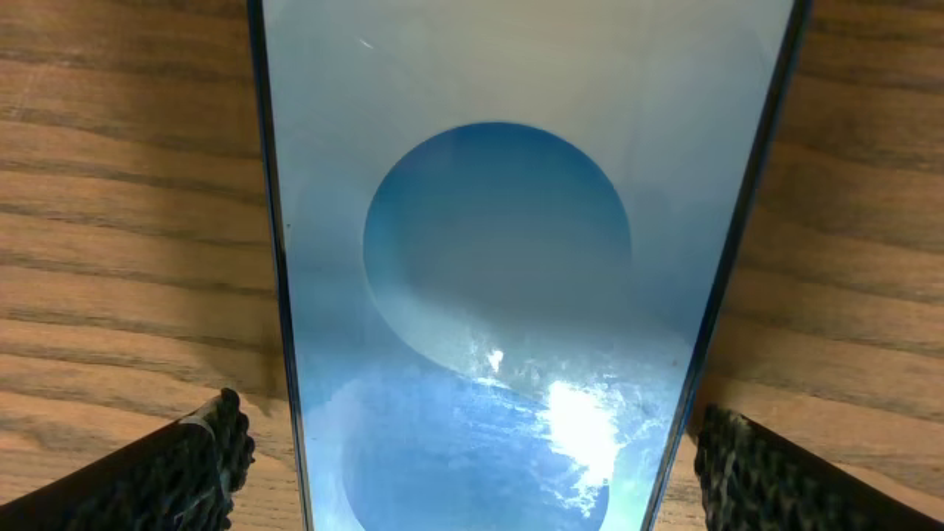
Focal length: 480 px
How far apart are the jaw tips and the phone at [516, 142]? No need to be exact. 2 in
